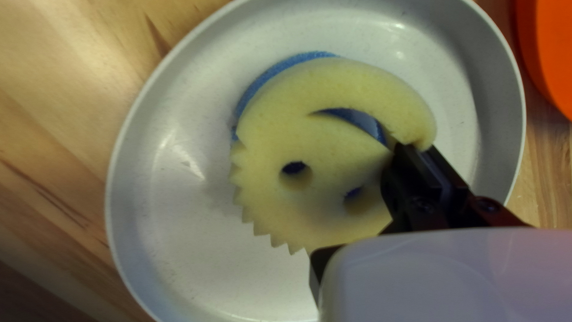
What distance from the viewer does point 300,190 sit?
0.154m

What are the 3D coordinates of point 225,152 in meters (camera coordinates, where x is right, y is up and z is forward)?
(-0.034, 0.009, 0.175)

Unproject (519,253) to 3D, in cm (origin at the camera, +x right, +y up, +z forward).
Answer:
(5.3, -1.9, 7.3)

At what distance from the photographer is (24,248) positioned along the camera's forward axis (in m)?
0.170

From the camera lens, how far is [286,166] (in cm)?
16.2

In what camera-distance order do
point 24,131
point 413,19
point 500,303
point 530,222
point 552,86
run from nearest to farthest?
point 500,303
point 24,131
point 413,19
point 552,86
point 530,222

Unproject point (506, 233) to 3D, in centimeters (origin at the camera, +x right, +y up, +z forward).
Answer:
(5.5, -1.6, 7.9)

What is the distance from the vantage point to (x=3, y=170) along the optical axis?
0.152 meters

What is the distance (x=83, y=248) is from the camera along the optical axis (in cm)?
17.9

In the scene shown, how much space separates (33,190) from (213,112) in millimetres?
98

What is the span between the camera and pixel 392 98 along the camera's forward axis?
132 millimetres

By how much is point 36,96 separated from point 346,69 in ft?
0.452

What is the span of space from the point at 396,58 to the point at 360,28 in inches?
1.11

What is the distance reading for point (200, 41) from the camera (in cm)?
13.5

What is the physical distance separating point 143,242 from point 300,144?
0.107 metres

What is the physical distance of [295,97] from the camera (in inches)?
5.16

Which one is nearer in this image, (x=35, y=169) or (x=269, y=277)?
(x=35, y=169)

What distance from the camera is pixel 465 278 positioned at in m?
0.067

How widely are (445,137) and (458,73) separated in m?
0.041

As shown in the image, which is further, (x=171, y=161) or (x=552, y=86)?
(x=552, y=86)

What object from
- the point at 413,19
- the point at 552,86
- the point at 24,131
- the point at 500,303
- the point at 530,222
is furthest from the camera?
the point at 530,222

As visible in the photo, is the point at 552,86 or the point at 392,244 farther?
the point at 552,86

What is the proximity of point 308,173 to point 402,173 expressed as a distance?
44 millimetres
